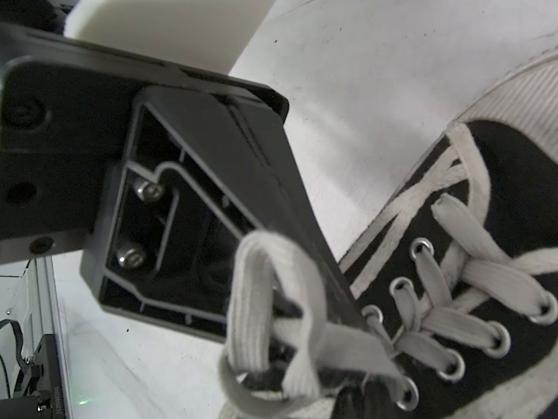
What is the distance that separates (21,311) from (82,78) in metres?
0.66

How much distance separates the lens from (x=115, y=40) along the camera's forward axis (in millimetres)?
108

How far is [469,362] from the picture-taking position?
0.09 m

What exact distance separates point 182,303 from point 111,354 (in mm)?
330

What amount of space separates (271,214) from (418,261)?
5.9cm

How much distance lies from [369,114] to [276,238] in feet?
0.48

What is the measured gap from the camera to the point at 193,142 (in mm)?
88

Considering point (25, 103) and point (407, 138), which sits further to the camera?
point (407, 138)

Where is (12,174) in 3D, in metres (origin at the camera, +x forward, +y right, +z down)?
(0.095, -0.056, -0.007)

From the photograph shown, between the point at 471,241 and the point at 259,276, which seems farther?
the point at 471,241

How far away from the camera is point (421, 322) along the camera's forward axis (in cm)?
10.6

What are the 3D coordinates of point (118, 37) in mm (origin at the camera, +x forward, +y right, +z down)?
(107, -40, -42)

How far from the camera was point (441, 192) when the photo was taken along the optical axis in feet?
0.39

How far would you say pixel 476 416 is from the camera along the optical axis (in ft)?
0.29

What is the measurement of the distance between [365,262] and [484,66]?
10.4 centimetres

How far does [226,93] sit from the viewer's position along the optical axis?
0.11 metres

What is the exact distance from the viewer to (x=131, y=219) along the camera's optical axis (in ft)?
0.34

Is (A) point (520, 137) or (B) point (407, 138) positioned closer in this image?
(A) point (520, 137)

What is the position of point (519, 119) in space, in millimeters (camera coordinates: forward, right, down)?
(103, 77, -27)

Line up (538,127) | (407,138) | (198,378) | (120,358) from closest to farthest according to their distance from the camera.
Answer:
1. (538,127)
2. (407,138)
3. (198,378)
4. (120,358)

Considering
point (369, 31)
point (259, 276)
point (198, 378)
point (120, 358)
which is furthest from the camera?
point (120, 358)

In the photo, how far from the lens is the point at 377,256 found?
131 millimetres

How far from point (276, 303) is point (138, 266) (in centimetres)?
4.4
